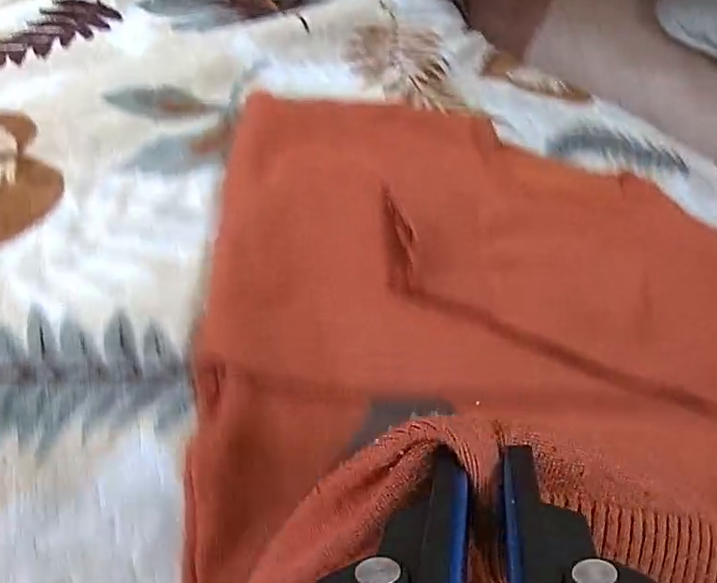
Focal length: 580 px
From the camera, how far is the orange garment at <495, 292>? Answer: around 12.6 inches
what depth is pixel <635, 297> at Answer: around 14.3 inches
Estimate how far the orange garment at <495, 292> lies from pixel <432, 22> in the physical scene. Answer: around 14.1 inches
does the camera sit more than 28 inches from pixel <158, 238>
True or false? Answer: false
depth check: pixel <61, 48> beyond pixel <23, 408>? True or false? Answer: true
